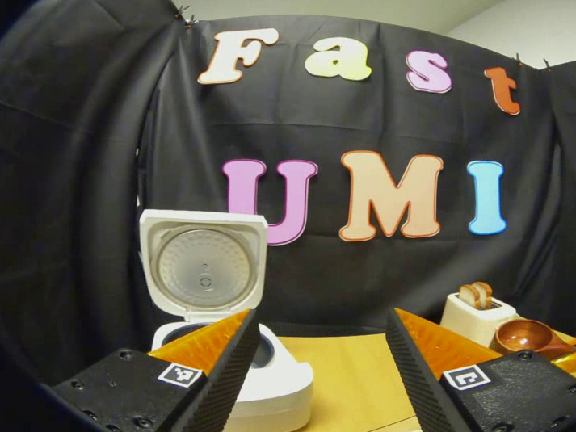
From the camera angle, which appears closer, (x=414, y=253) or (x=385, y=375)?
(x=385, y=375)

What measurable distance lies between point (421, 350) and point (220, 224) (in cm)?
41.4

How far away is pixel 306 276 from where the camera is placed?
81.6cm

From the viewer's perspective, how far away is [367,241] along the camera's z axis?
30.96 inches

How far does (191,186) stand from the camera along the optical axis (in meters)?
0.81

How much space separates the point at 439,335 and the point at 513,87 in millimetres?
1243

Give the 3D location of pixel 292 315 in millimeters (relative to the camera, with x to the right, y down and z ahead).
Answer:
(4, 388, 829)

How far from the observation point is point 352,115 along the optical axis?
755 mm

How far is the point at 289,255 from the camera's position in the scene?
0.82 meters

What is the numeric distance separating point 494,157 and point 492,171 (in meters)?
0.06

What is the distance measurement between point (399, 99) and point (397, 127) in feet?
0.40

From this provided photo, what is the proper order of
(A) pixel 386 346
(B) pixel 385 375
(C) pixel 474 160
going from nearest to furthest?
(B) pixel 385 375
(A) pixel 386 346
(C) pixel 474 160

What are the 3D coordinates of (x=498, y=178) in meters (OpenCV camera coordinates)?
(0.756, -0.142, 0.700)

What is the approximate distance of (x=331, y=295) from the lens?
81.2 cm

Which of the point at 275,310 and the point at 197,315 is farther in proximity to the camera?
the point at 275,310

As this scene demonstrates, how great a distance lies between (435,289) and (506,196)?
18.83 inches

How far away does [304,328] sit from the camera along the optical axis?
2.710ft

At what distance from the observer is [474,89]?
692mm

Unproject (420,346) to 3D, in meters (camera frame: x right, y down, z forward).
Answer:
(0.059, 0.072, 0.096)

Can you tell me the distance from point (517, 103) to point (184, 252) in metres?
1.30

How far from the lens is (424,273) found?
2.545ft

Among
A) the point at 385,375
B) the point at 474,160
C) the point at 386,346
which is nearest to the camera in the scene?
the point at 385,375

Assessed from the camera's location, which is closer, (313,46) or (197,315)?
(197,315)
